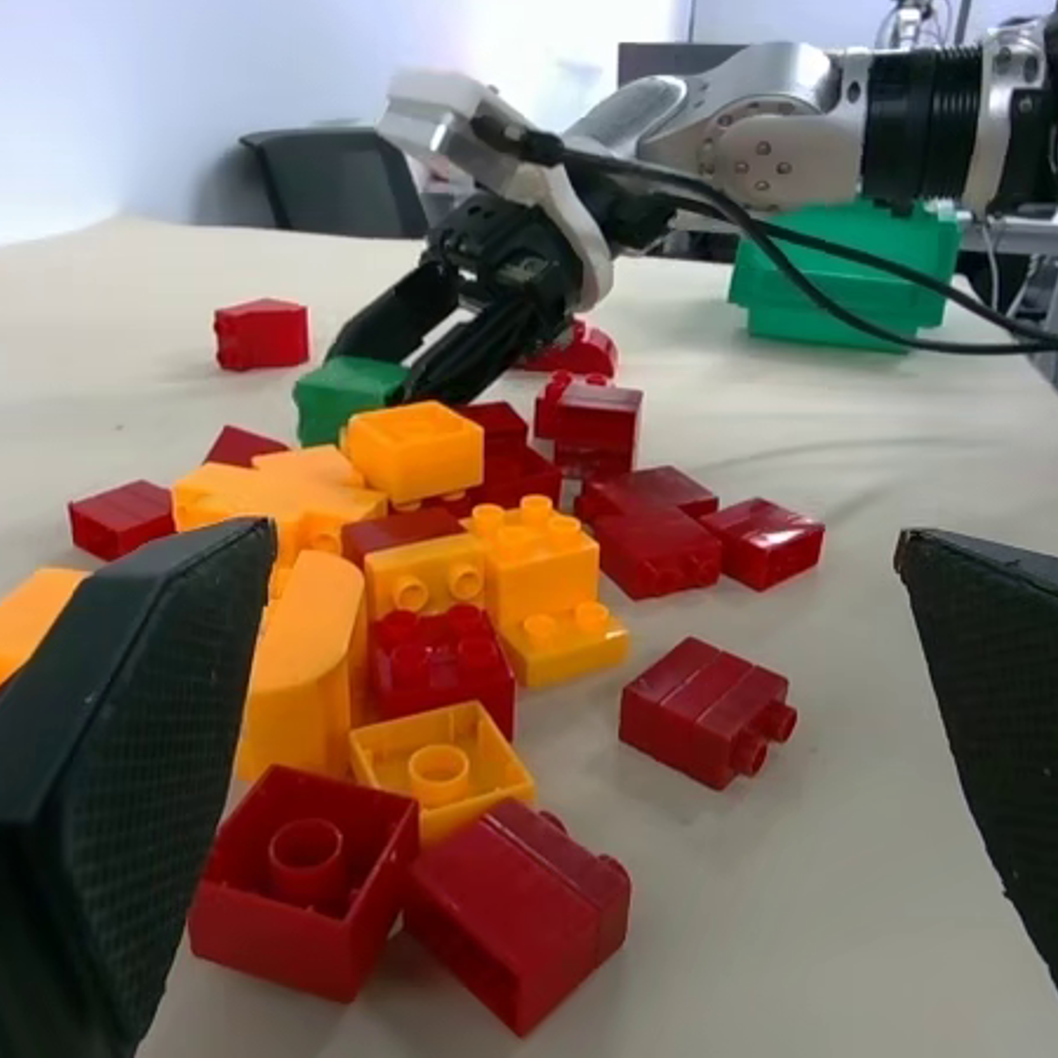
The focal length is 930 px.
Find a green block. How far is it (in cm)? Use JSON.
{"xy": [344, 389], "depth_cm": 35.9}
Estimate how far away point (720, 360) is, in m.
0.555
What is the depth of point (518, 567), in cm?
25.2
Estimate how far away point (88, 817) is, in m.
0.062
